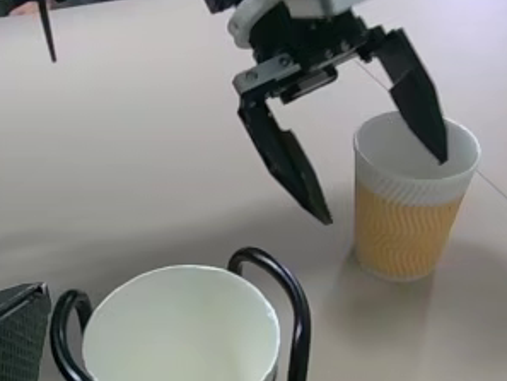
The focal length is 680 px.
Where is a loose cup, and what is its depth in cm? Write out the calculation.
Location: (408, 195)
Edge pixels: (354, 189), (460, 206)
Apparent size = √((460 - 354)² + (206 - 189)²) = 107 px
Actual size ≈ 5.9 cm
Depth = focal length × actual size / apparent size = 680 × 5.9 / 107 = 37.5 cm
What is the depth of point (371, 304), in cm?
39.3
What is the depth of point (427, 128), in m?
0.36
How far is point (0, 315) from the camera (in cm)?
8.6
